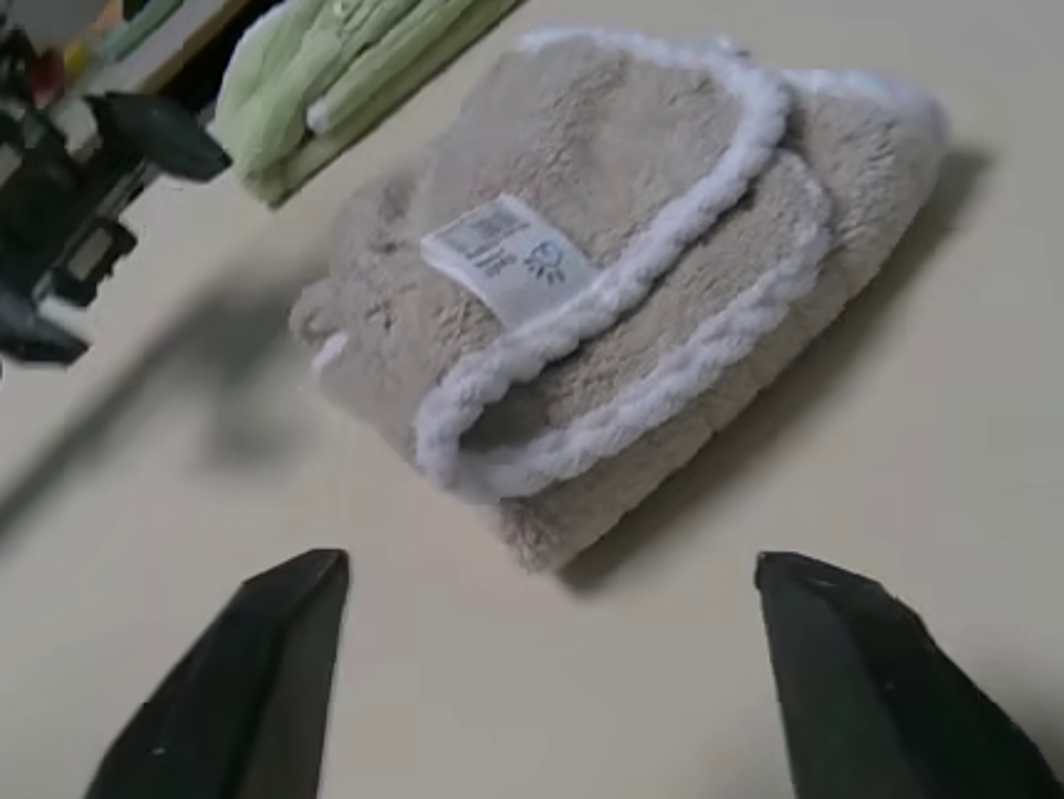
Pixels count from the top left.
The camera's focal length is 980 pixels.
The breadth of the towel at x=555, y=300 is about 4.8 inches.
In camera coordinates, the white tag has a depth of 8.2 inches.
